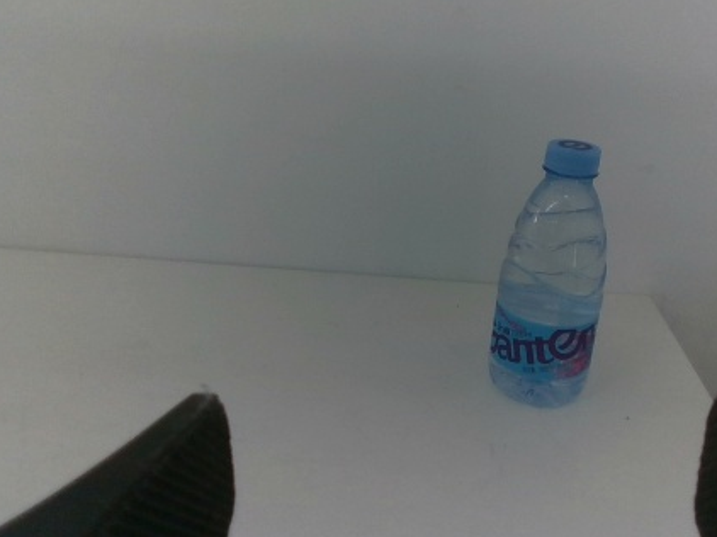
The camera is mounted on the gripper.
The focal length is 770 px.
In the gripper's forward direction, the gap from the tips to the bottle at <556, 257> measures 0.309 m.
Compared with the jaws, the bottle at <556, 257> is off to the right.
